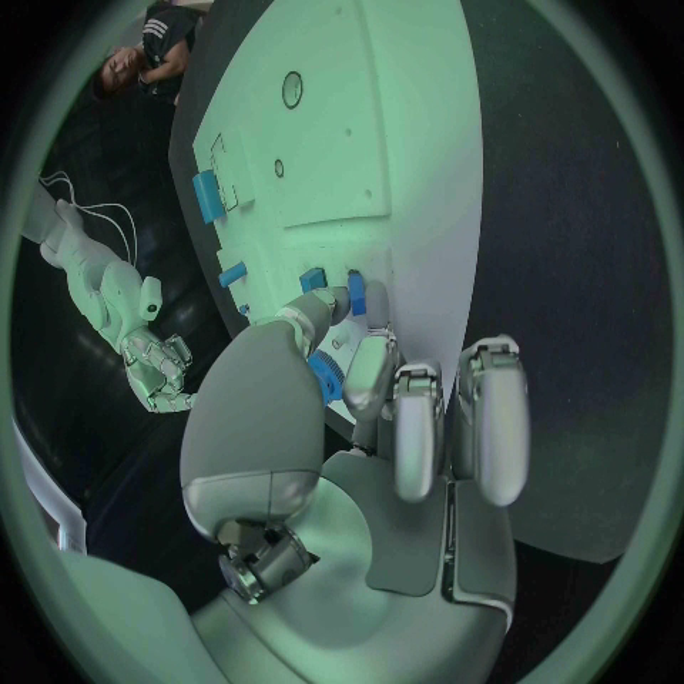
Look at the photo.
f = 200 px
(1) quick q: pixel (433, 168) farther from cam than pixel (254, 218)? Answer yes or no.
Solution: no
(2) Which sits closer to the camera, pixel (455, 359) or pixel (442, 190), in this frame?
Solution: pixel (442, 190)
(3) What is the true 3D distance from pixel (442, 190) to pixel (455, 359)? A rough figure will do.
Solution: about 89 mm
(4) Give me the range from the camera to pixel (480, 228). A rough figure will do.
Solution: about 80 mm
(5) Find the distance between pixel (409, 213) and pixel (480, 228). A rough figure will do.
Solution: about 41 mm
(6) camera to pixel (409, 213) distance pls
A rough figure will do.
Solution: about 99 mm
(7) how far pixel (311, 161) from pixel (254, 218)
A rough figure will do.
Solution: about 110 mm
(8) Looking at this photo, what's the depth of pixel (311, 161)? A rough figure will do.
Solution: about 111 mm
